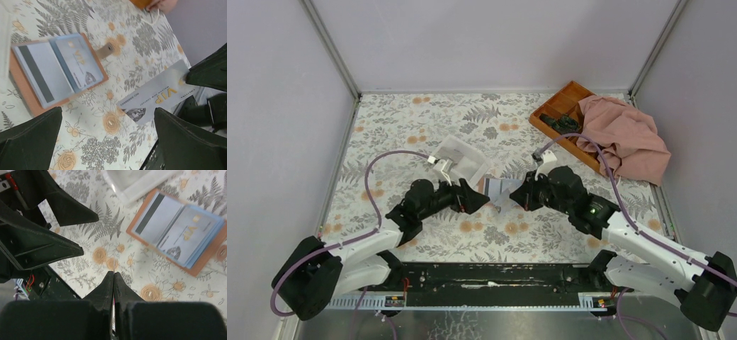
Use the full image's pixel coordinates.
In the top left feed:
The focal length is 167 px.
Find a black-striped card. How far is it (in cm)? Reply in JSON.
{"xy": [38, 72], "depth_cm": 23.4}
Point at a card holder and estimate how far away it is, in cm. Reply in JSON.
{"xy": [24, 93], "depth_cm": 21.7}
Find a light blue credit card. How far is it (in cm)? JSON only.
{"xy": [79, 66], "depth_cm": 28.0}
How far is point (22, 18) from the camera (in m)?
0.253
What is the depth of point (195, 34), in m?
0.648
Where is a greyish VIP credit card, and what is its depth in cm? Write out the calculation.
Pixel: (156, 97)
Opposite edges: (129, 115), (184, 78)
Apparent span = sqrt((184 - 129)^2 + (115 - 78)^2) = 66 px
Actual span: about 7.5 cm
Distance = focal length * actual span / apparent span = 167 * 7.5 / 66 = 19.0 cm
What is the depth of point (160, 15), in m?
0.607
